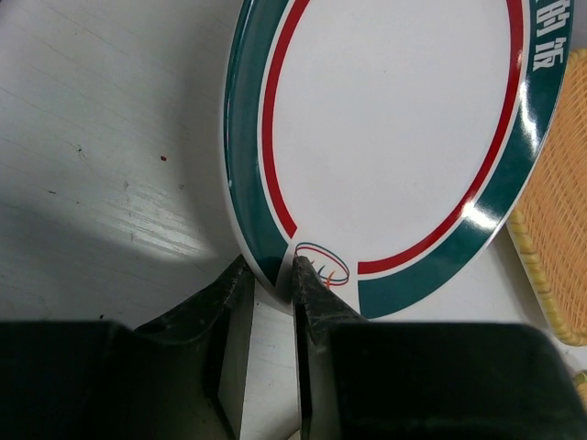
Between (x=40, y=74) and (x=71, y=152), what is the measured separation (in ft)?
0.089

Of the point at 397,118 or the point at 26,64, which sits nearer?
the point at 26,64

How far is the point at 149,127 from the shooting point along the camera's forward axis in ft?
0.450

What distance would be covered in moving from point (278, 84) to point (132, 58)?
0.058 metres

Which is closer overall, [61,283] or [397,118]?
[61,283]

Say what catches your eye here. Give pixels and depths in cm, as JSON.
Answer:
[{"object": "green-striped white plate", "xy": [394, 119], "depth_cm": 16.3}]

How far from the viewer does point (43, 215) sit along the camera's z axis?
4.71 inches

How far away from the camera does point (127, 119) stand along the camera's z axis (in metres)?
0.133

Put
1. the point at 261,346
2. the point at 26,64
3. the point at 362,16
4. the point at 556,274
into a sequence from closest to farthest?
the point at 26,64, the point at 362,16, the point at 261,346, the point at 556,274

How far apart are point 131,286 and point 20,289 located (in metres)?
0.034

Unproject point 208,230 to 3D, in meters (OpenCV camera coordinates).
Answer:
(-0.032, 0.003, 0.149)

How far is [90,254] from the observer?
126mm

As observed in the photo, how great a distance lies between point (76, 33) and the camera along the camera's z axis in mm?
125

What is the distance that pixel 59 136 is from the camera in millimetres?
122

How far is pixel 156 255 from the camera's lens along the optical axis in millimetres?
138

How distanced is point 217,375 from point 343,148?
0.111m

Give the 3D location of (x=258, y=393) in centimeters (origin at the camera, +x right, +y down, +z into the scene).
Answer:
(-1.3, 7.5, 15.8)

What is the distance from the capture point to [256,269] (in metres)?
0.133
